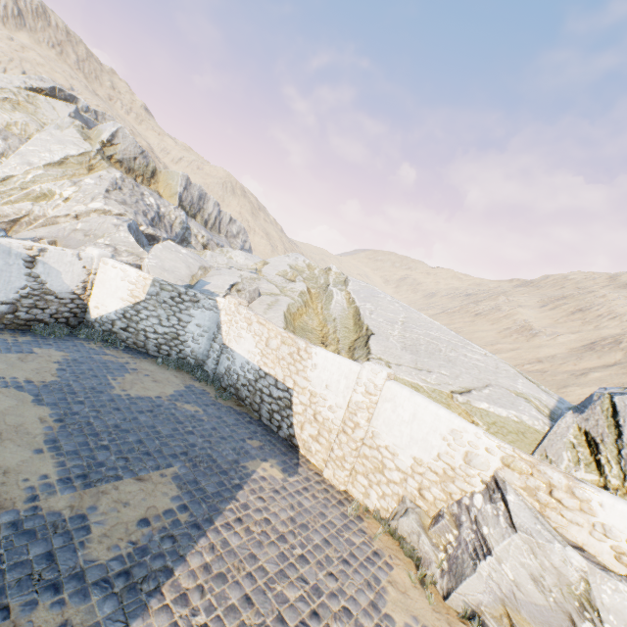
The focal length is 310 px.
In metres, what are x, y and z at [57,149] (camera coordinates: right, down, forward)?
(-20.97, -13.43, 25.66)

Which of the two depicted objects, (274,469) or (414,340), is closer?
(274,469)

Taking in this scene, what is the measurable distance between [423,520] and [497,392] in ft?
16.1

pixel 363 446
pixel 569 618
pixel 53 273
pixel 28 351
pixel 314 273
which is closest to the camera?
pixel 569 618

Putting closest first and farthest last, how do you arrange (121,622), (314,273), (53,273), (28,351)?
(121,622) < (28,351) < (53,273) < (314,273)

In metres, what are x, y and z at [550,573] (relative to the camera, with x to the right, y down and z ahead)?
(3.81, 4.19, 5.05)

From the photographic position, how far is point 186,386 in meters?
10.7

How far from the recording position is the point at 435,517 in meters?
6.56

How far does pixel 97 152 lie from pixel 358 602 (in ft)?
112

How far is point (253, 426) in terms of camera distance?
9578mm

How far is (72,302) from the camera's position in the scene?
39.2 ft

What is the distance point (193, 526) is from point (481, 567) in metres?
5.11

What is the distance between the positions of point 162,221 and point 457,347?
23435 millimetres

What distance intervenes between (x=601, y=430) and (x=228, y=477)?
849 centimetres

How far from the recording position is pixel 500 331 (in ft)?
204

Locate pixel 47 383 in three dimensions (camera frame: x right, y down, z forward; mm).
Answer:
(-6980, 1838, 8227)

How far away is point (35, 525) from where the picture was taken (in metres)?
4.66

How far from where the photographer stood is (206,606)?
171 inches

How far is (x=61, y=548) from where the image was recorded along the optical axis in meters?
4.47

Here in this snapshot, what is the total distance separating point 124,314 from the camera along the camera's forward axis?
12398mm

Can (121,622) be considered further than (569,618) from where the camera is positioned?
No

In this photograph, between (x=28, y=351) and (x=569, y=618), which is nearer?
(x=569, y=618)

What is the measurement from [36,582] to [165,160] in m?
90.2
